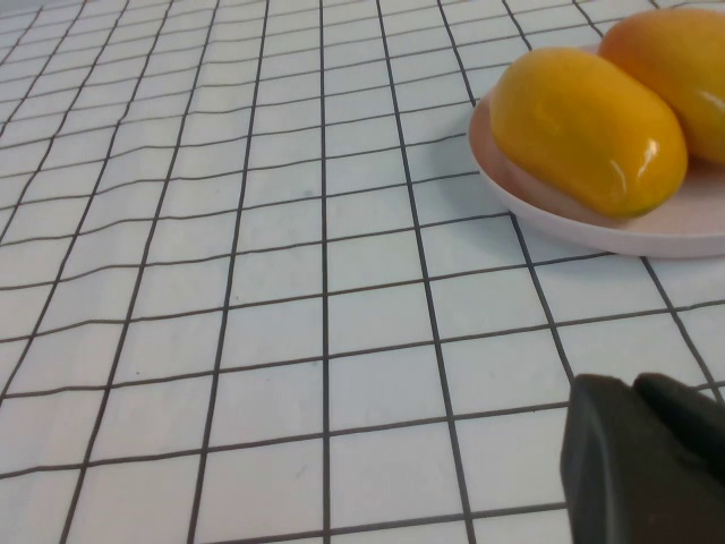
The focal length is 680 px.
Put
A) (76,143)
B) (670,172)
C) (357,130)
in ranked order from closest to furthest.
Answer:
(670,172) < (357,130) < (76,143)

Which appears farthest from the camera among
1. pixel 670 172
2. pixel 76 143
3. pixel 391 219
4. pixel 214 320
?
pixel 76 143

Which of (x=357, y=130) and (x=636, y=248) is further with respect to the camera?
(x=357, y=130)

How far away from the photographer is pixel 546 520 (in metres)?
0.22

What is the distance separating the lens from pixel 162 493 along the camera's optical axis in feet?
0.83

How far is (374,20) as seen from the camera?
536 millimetres

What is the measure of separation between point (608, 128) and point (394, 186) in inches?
4.70

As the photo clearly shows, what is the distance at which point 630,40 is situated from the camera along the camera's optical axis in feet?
1.10

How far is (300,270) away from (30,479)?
14.5cm

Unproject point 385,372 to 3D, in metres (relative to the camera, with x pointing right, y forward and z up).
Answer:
(0.011, 0.279, -0.037)

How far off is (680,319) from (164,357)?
21.7 cm

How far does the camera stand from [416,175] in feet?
1.24

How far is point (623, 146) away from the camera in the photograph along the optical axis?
287mm

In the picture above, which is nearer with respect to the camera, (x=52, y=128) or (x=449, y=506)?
(x=449, y=506)

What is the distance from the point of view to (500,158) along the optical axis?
13.92 inches

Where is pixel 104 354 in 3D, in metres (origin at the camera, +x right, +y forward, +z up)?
(-0.115, 0.313, -0.033)

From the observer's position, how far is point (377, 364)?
11.13 inches

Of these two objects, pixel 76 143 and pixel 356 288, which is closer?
pixel 356 288

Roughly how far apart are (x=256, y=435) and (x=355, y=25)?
1.237ft

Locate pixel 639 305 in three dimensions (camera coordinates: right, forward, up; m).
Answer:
(0.116, 0.284, -0.010)

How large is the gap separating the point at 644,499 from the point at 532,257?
27.6cm

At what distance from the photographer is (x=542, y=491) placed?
0.757 feet

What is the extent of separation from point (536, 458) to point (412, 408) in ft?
0.16
